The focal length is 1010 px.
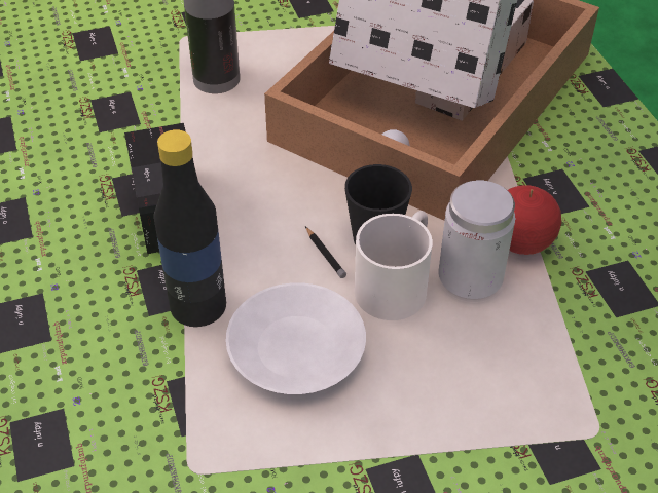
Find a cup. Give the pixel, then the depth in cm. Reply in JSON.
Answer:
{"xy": [375, 193], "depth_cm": 112.4}

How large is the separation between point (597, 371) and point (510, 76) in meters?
0.471

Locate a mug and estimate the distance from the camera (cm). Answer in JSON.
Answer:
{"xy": [394, 250], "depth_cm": 108.6}

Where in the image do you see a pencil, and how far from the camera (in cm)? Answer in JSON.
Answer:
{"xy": [326, 254], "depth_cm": 111.0}

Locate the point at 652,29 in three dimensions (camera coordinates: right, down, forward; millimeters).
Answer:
(820, -552, 2579)

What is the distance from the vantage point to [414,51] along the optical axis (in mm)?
1181

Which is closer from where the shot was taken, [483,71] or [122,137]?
[483,71]

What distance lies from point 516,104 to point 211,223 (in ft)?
1.384

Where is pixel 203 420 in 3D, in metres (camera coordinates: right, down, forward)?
(-0.122, 0.168, 0.973)

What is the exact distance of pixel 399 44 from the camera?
1189mm

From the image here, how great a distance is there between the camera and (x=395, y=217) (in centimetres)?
104.9

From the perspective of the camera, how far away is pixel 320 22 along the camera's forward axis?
1421 millimetres

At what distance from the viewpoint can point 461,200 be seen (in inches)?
39.87

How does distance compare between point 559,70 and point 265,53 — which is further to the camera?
point 265,53

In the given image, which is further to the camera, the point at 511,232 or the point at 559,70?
the point at 559,70

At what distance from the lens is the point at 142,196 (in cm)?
107.7

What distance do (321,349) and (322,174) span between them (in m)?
0.264

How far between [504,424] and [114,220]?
49.6 centimetres

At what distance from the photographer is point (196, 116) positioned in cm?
128.0

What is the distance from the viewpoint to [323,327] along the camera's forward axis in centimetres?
104.6

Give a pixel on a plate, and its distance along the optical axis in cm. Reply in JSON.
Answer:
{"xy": [295, 338], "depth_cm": 103.6}
